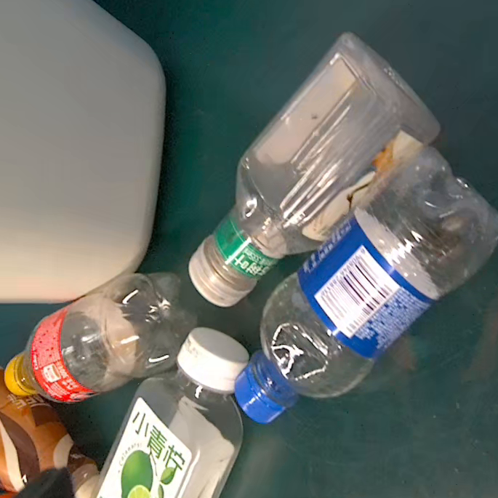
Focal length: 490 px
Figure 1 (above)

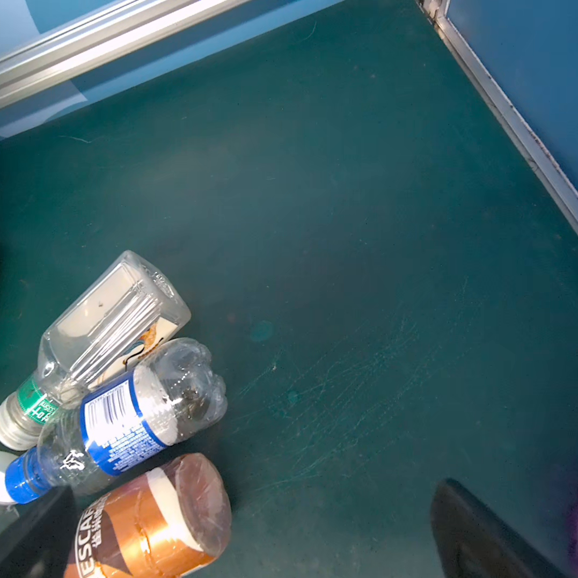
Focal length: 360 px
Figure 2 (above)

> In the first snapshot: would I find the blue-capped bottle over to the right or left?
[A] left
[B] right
[B]
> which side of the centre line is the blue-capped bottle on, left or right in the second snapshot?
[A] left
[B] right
[A]
